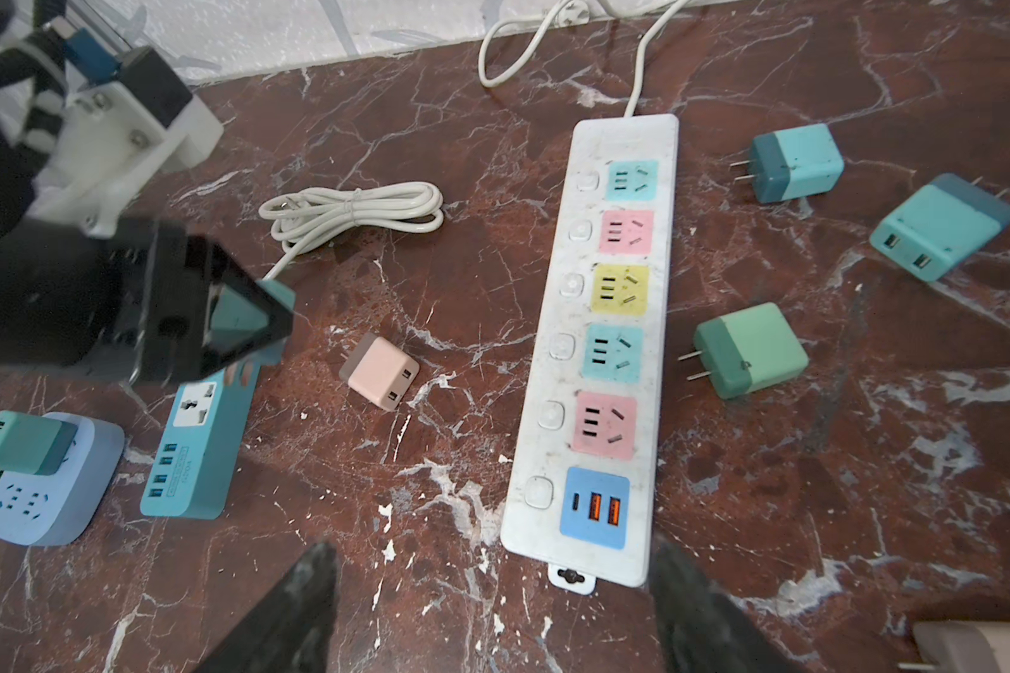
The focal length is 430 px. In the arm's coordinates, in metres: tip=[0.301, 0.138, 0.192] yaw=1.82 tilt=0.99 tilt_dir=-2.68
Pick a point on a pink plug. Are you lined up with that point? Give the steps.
Pink plug: pixel (382, 376)
Spot straight below the gripper: (574, 561)
Offset right in the image ≈ -0.128 m
Offset up in the image ≈ 0.114 m
Image right, in the arm's axes = (cos(yaw), sin(yaw)) = (cos(1.82), sin(1.82)) = (-0.247, 0.969)
Image up, in the arm's axes = (-sin(yaw), cos(yaw)) = (-0.969, -0.247)
Move = offset right * image right + offset up * image up = -0.128 * (-0.247, 0.969) + 0.114 * (-0.969, -0.247) = (-0.079, -0.152) m
Target = tip + move = (0.301, 0.138) + (-0.079, -0.152) = (0.222, -0.014) m
Length of the move = sqrt((-0.079)^2 + (-0.152)^2) = 0.171 m
Lined up (within 0.02 m)? 0.171 >= 0.02, so no
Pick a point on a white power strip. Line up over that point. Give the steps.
White power strip: pixel (610, 329)
Spot straight below the gripper: (574, 561)
Offset right in the image ≈ 0.035 m
Offset up in the image ≈ 0.121 m
Image right, in the arm's axes = (cos(yaw), sin(yaw)) = (cos(1.82), sin(1.82)) = (-0.247, 0.969)
Image up, in the arm's axes = (-sin(yaw), cos(yaw)) = (-0.969, -0.247)
Move = offset right * image right + offset up * image up = 0.035 * (-0.247, 0.969) + 0.121 * (-0.969, -0.247) = (-0.126, 0.004) m
Target = tip + move = (0.301, 0.138) + (-0.126, 0.004) = (0.175, 0.142) m
Length of the move = sqrt((-0.126)^2 + 0.004^2) = 0.126 m
Already lined up (within 0.02 m)? 0.126 >= 0.02, so no
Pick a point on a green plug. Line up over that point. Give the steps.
Green plug: pixel (751, 350)
Spot straight below the gripper: (574, 561)
Offset right in the image ≈ 0.111 m
Offset up in the image ≈ 0.099 m
Image right, in the arm's axes = (cos(yaw), sin(yaw)) = (cos(1.82), sin(1.82)) = (-0.247, 0.969)
Image up, in the arm's axes = (-sin(yaw), cos(yaw)) = (-0.969, -0.247)
Move = offset right * image right + offset up * image up = 0.111 * (-0.247, 0.969) + 0.099 * (-0.969, -0.247) = (-0.123, 0.083) m
Target = tip + move = (0.301, 0.138) + (-0.123, 0.083) = (0.178, 0.221) m
Length of the move = sqrt((-0.123)^2 + 0.083^2) = 0.148 m
Already lined up (within 0.02 m)? 0.148 >= 0.02, so no
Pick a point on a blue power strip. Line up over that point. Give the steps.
Blue power strip: pixel (195, 455)
Spot straight below the gripper: (574, 561)
Offset right in the image ≈ -0.280 m
Offset up in the image ≈ 0.070 m
Image right, in the arm's axes = (cos(yaw), sin(yaw)) = (cos(1.82), sin(1.82)) = (-0.247, 0.969)
Image up, in the arm's axes = (-sin(yaw), cos(yaw)) = (-0.969, -0.247)
Move = offset right * image right + offset up * image up = -0.280 * (-0.247, 0.969) + 0.070 * (-0.969, -0.247) = (0.001, -0.289) m
Target = tip + move = (0.301, 0.138) + (0.001, -0.289) = (0.302, -0.151) m
Length of the move = sqrt(0.001^2 + (-0.289)^2) = 0.289 m
Already lined up (within 0.02 m)? 0.289 >= 0.02, so no
